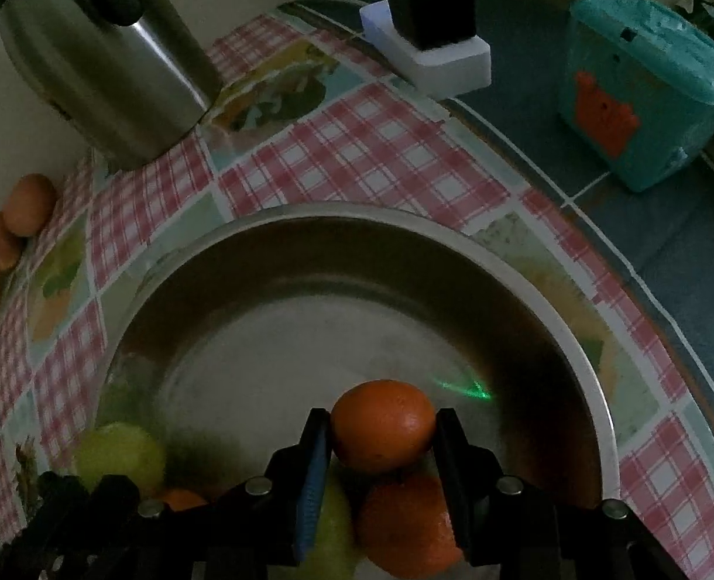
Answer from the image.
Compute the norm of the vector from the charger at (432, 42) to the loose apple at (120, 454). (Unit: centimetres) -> Best guess: 25.9cm.
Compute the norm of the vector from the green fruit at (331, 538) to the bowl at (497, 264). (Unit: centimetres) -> Best guess: 10.8cm.
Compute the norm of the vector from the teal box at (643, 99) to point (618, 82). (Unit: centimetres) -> Best guess: 1.4cm.
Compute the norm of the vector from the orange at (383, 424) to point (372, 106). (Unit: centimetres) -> Best guess: 18.4cm.
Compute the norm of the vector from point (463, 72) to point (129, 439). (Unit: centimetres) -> Best guess: 25.6cm.
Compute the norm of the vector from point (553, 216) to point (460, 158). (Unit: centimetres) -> Best guess: 5.6cm.
